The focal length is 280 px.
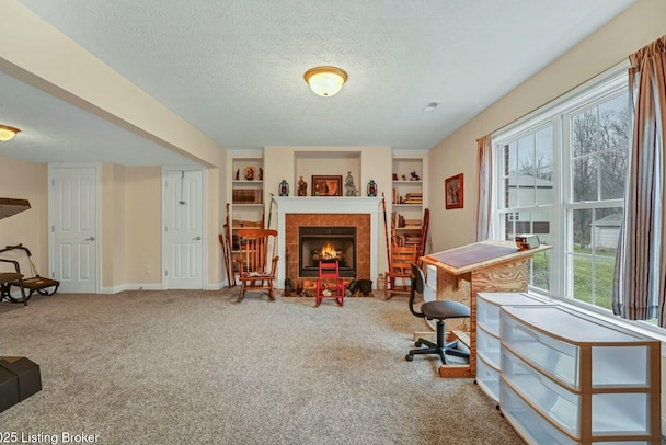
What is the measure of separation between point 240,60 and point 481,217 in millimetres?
2879

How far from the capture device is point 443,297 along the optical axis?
2.77 metres

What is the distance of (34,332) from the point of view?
2.89 metres

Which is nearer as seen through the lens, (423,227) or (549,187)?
(549,187)

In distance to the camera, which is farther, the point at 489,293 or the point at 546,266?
the point at 546,266

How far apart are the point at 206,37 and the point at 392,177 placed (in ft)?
12.4

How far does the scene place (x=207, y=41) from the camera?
1.99 metres

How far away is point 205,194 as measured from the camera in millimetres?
4821

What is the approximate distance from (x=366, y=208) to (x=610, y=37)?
11.2ft

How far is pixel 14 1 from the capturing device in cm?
157

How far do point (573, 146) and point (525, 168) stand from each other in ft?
1.86

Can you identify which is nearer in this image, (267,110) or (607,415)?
(607,415)

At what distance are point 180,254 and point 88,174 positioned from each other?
2.05m

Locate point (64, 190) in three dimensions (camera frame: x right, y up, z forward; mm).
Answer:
(-4616, 553, 4728)

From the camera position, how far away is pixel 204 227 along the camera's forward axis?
483cm

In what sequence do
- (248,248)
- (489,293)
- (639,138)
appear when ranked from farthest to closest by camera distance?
1. (248,248)
2. (489,293)
3. (639,138)

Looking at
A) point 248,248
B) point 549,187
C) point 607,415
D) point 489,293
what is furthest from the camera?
point 248,248

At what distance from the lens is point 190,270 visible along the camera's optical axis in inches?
192

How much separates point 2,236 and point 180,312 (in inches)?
131

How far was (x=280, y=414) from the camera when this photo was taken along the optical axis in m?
1.67

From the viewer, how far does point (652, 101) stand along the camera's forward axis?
1.53 metres

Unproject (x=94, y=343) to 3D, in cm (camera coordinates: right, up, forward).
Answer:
(-229, -116, 264)

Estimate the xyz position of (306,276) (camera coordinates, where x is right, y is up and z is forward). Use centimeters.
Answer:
(-48, -96, 495)
